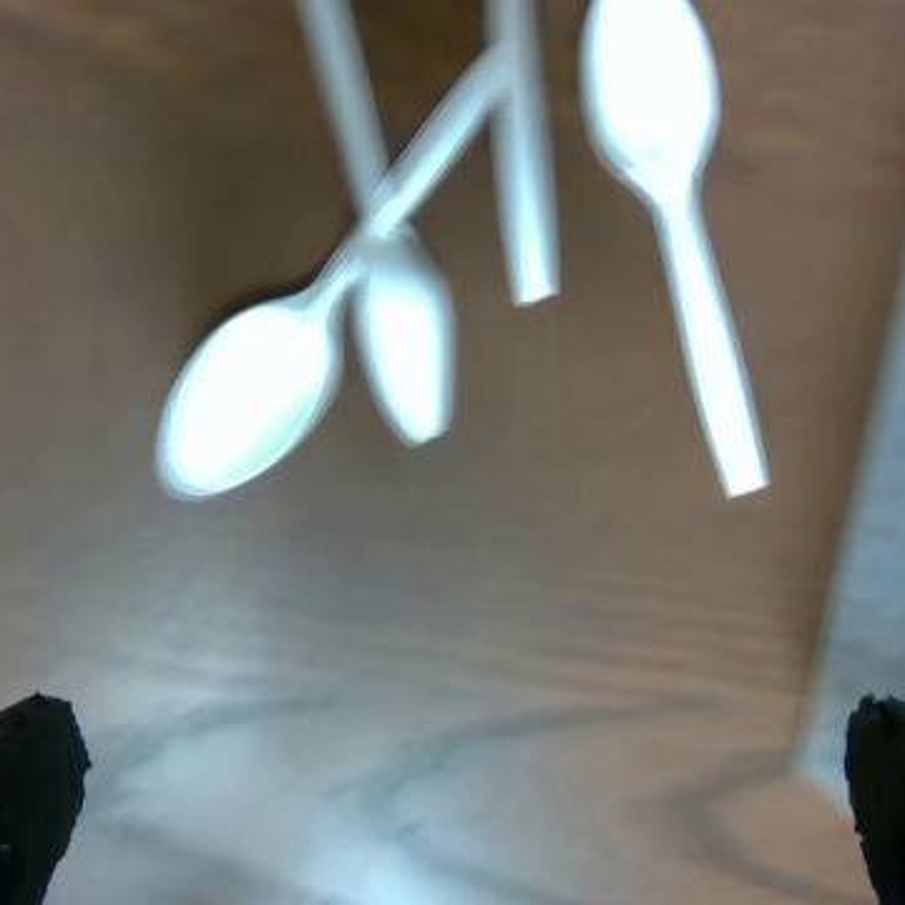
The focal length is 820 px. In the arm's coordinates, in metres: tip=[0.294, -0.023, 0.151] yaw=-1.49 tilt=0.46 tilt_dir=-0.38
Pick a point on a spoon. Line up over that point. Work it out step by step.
Spoon: at (647, 64)
Where the gripper would land: (340, 535)
Error right in the image ≈ 0.092 m
Error up in the image ≈ 0.147 m
Image right, in the arm's axes = (cos(yaw), sin(yaw)) = (cos(-1.49), sin(-1.49)) = (0.081, -0.997)
Image up, in the arm's axes = (-sin(yaw), cos(yaw)) = (0.997, 0.081)
Move = error right * image right + error up * image up = 0.092 * (0.081, -0.997) + 0.147 * (0.997, 0.081) = (0.154, -0.080) m
New position = tip + move = (0.294, -0.023) + (0.154, -0.080) = (0.448, -0.103) m
Distance to move = sqrt(0.154^2 + (-0.080)^2) = 0.174 m
Lined up before moving (within 0.02 m)? 0.174 >= 0.02, so no
